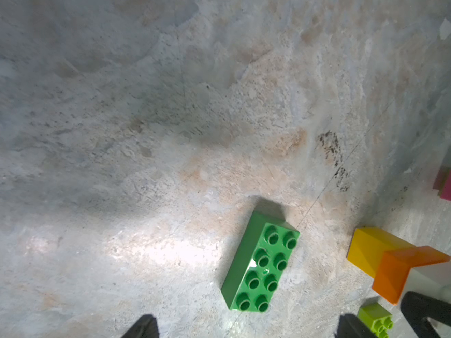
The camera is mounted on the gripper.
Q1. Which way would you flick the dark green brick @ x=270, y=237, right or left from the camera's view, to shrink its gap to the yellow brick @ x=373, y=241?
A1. Right.

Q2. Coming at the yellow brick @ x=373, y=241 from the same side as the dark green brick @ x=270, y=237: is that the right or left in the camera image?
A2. Left.

